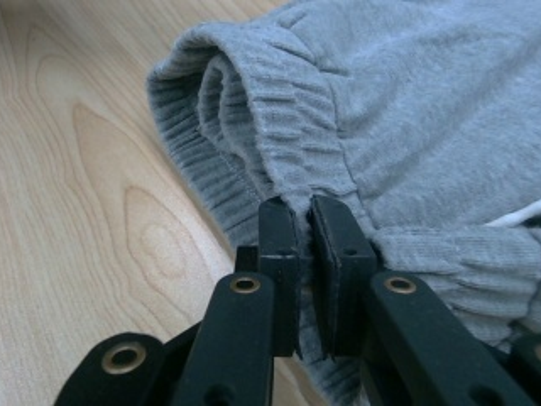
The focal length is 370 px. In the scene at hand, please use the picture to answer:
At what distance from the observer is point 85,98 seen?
0.577 ft

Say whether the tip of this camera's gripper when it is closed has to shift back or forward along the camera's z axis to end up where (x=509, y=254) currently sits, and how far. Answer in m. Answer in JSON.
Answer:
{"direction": "back", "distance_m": 0.024}

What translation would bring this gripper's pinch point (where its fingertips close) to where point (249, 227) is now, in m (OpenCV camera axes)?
(-0.016, 0.002, 0.019)

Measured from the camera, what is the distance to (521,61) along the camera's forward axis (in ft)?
0.428

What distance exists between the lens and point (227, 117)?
13.1cm

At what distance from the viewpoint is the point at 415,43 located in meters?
0.147

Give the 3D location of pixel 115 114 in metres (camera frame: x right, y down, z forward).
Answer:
(-0.073, -0.042, 0.172)

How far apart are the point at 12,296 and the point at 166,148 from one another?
7.9cm

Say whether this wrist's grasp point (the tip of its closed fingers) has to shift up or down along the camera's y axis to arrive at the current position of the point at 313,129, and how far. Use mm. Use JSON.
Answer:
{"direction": "up", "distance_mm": 30}

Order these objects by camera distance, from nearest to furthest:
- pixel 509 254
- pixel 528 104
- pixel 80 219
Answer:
pixel 509 254
pixel 528 104
pixel 80 219

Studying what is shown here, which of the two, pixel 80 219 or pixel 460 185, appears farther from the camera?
pixel 80 219

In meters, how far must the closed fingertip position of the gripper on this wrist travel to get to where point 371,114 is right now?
0.048

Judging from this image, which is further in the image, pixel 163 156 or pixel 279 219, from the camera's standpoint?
pixel 163 156

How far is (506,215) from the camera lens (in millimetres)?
96

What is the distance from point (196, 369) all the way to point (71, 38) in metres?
0.212

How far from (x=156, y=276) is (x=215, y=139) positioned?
0.057m

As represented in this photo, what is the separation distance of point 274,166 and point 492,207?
6.0 cm

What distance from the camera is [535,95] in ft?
0.393

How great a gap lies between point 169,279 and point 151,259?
0.036 ft

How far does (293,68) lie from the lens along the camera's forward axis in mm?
125

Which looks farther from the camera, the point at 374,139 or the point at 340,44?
the point at 340,44

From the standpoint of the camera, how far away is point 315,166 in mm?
110

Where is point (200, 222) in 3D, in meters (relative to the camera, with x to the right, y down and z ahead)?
(-0.027, 0.008, 0.143)

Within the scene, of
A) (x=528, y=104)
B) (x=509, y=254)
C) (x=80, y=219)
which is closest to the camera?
(x=509, y=254)

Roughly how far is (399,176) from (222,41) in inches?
2.68

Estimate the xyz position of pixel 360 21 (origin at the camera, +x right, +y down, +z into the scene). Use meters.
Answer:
(0.040, -0.080, 0.160)

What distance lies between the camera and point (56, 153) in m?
0.158
